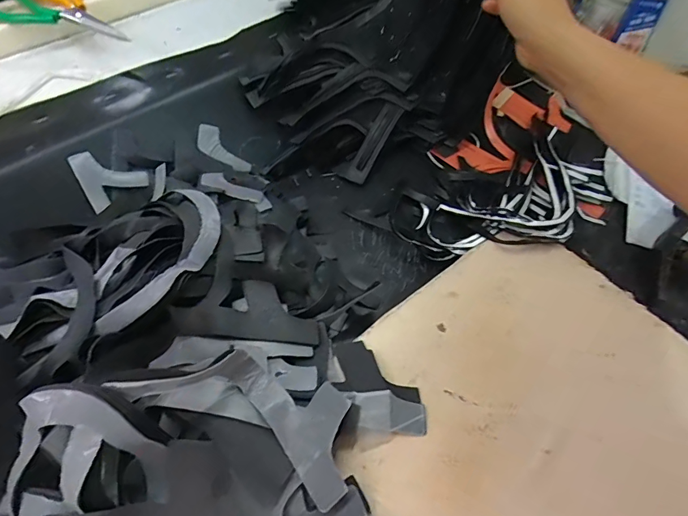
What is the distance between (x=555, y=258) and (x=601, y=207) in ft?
0.457

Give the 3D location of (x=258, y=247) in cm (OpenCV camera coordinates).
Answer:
(-7.9, -1.0, 39.2)

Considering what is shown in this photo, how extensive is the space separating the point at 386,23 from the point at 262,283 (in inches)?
13.77

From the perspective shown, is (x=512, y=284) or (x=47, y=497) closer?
(x=47, y=497)

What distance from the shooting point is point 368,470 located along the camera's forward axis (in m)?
0.311

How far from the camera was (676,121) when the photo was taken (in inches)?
13.36

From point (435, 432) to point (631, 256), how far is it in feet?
1.021

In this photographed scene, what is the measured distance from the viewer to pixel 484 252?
42.1 centimetres

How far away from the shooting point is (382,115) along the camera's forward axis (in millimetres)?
512

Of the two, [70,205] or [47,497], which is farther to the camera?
[70,205]

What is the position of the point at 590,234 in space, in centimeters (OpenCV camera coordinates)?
(27.7, -2.6, 47.5)

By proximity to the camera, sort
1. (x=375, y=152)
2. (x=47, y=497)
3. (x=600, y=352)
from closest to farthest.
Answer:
(x=47, y=497) < (x=600, y=352) < (x=375, y=152)

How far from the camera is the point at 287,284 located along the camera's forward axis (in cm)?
40.6

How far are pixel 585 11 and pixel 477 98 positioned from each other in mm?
212

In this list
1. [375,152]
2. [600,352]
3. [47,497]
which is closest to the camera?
[47,497]

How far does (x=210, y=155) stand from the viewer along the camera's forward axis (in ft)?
1.584

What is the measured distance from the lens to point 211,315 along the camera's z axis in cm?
35.3

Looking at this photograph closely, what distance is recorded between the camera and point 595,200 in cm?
50.2

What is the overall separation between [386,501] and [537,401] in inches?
5.75

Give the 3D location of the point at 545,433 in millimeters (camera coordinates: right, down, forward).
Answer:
(157, 136, 329)

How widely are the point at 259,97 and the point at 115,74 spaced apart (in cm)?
16.8

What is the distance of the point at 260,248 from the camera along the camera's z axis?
392 millimetres

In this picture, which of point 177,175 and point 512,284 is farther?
point 177,175
